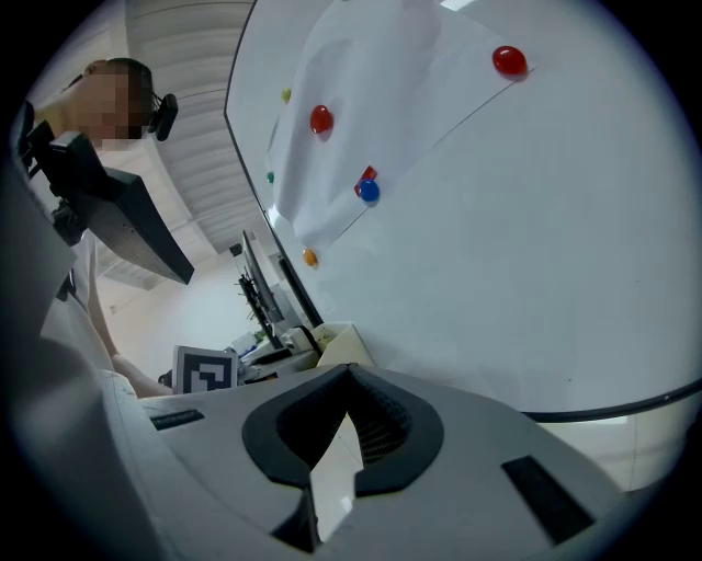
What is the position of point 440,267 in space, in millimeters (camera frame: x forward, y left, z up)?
(131, -78, 7)

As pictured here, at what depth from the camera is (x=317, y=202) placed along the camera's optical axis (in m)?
0.197

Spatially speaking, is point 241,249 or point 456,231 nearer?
point 456,231

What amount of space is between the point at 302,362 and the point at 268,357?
0.251 ft

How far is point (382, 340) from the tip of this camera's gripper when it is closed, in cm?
13.5

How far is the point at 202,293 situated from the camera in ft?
8.782

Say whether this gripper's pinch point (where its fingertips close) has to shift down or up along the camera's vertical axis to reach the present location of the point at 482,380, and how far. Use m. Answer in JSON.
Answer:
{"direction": "down", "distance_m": 0.062}

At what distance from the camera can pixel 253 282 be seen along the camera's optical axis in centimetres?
134.2

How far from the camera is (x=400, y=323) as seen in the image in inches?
7.37

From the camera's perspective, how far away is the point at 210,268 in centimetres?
287.5

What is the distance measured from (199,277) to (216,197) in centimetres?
180.0

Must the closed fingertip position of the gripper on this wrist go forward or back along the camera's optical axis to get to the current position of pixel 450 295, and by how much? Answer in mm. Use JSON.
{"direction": "forward", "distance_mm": 27}

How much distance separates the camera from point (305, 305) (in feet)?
1.141

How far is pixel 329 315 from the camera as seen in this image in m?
0.307

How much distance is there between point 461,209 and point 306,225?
193mm

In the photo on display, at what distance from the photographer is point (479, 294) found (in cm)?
11.5

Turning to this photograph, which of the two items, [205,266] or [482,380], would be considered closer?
[482,380]

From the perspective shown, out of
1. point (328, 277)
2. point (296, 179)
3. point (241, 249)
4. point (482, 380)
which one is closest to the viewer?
point (482, 380)

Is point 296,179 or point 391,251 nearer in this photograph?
point 391,251

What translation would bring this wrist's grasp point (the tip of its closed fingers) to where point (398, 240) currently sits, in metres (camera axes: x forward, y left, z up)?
(0.042, -0.053, 0.086)

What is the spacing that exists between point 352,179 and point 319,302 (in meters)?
0.230

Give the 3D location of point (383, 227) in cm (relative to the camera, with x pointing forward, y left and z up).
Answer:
(15.3, -3.3, 4.7)

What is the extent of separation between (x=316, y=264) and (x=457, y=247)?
20.6 cm

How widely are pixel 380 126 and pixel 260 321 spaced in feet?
5.285

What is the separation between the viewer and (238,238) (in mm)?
3471

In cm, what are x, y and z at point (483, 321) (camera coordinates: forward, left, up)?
(11.9, -11.7, -4.0)

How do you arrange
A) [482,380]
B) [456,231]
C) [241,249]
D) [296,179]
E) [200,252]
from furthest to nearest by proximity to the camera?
1. [200,252]
2. [241,249]
3. [296,179]
4. [482,380]
5. [456,231]
